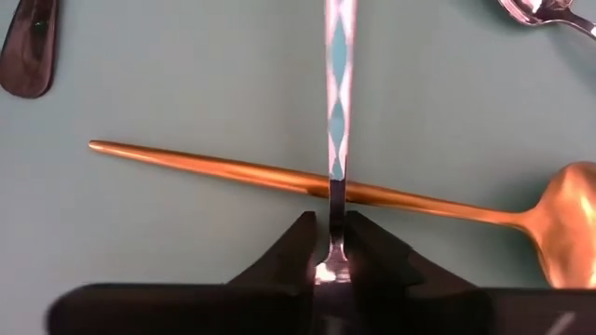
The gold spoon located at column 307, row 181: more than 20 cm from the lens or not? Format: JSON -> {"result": false}
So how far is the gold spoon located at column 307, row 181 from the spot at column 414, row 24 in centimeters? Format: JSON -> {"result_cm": 7.7}
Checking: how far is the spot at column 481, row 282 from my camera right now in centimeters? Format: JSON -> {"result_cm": 10.6}
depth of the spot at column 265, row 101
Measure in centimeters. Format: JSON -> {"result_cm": 11.6}
